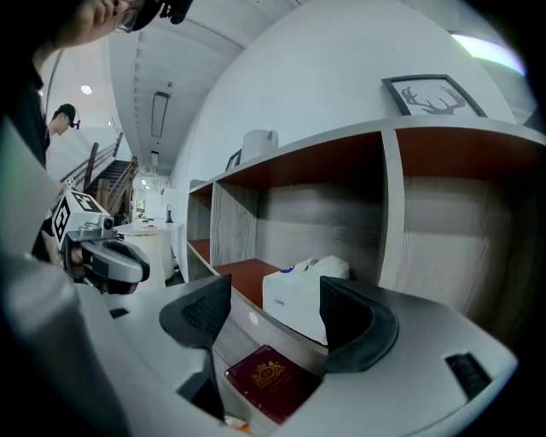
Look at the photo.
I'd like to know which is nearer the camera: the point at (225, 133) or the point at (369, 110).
The point at (369, 110) is closer to the camera.

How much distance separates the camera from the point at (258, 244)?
It's about 14.3 inches away.

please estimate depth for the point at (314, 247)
Looks like 9.7 inches.

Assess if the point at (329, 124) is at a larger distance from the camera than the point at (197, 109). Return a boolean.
False

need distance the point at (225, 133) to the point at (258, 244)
Just about 23.5 inches.

